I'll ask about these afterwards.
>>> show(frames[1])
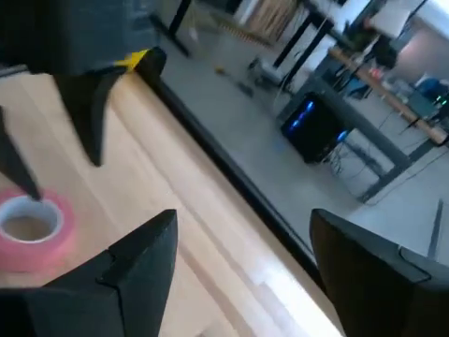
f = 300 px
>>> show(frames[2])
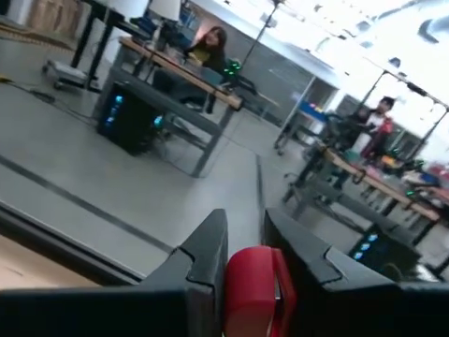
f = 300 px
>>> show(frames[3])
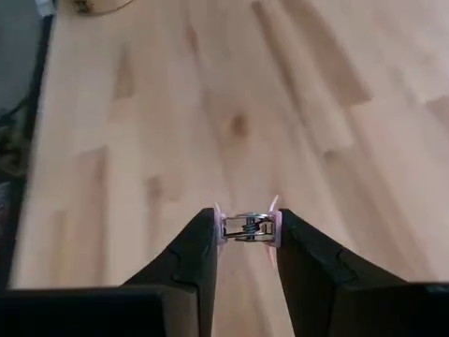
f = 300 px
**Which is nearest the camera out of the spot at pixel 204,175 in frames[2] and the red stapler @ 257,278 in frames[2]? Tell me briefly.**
The red stapler @ 257,278 in frames[2], it seems.

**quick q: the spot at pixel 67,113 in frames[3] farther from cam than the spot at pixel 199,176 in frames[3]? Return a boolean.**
True

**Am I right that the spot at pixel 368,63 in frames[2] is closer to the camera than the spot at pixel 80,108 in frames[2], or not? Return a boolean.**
False

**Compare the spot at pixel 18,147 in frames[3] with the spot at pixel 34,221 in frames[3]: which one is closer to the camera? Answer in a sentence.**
The spot at pixel 34,221 in frames[3] is closer.

